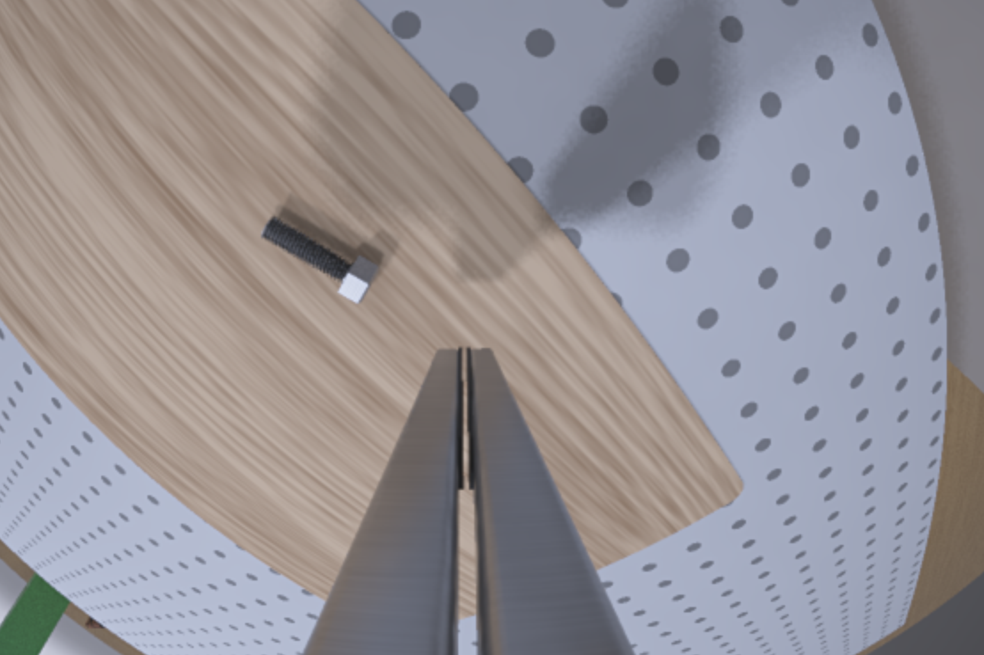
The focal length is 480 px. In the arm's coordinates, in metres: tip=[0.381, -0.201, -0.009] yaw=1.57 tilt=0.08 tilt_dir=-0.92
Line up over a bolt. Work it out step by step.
Bolt: pixel (322, 260)
Where the gripper would land: (471, 298)
Error right in the image ≈ -0.043 m
Error up in the image ≈ 0.017 m
Image right, in the arm's axes = (cos(yaw), sin(yaw)) = (cos(1.57), sin(1.57)) = (0.001, 1.000)
Image up, in the arm's axes = (-sin(yaw), cos(yaw)) = (-1.000, 0.001)
Move = error right · image right + error up · image up = -0.043 · (0.001, 1.000) + 0.017 · (-1.000, 0.001) = (-0.017, -0.043) m
New position = tip + move = (0.381, -0.201) + (-0.017, -0.043) = (0.364, -0.244) m
Distance to move = √((-0.017)² + (-0.043)²) = 0.046 m
Lined up already (within 0.02 m)? 0.046 ≥ 0.02, so no
